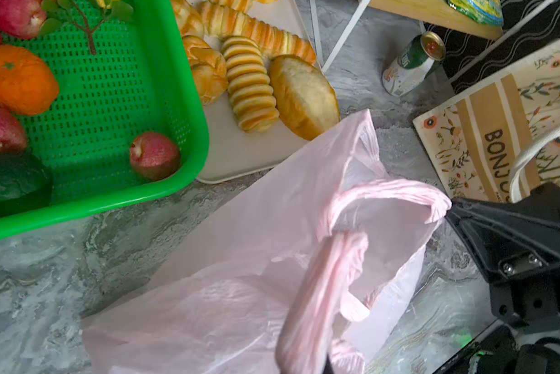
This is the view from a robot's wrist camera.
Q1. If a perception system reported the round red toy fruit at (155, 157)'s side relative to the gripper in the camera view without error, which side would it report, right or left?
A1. left

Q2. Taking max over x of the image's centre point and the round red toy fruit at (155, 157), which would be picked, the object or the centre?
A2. the centre

